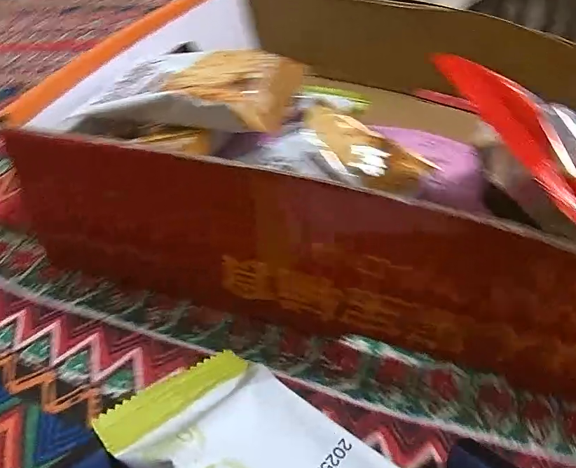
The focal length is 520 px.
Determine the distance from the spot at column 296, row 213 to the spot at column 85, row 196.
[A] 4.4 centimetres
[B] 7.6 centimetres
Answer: [B] 7.6 centimetres
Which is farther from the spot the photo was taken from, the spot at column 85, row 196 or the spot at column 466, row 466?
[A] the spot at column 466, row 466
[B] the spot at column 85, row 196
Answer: [B] the spot at column 85, row 196
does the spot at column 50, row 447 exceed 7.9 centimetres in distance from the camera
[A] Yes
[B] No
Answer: [A] Yes
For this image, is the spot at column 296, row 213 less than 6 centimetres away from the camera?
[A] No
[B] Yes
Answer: [A] No
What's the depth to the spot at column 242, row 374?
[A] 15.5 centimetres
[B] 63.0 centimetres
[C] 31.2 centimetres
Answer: [A] 15.5 centimetres
